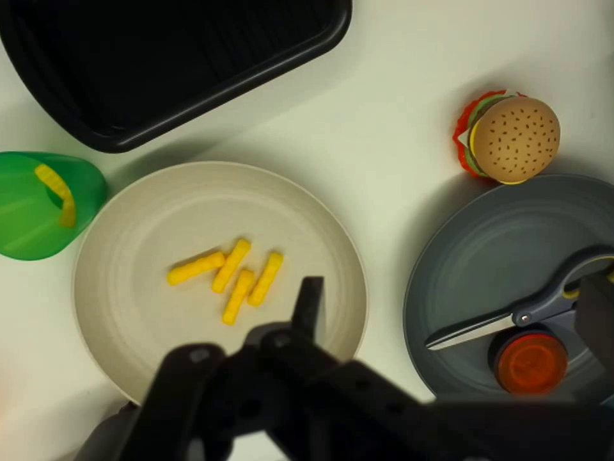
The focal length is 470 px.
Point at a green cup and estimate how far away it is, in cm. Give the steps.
Location: (10, 209)
Edges: (34, 152), (34, 260)
Size in pixels = 260 - 152 = 108 px
Physical size ≈ 7.9 cm
Depth = focal length × physical size / size in pixels = 470 × 7.9 / 108 = 34.4 cm
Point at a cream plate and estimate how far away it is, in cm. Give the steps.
Location: (158, 217)
Edges: (73, 301), (353, 244)
Size in pixels = √((353 - 73)² + (301 - 244)²) = 286 px
Physical size ≈ 23.8 cm
Depth = focal length × physical size / size in pixels = 470 × 23.8 / 286 = 39.1 cm
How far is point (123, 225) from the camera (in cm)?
39.4
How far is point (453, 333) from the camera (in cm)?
44.8
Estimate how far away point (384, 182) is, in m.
0.42
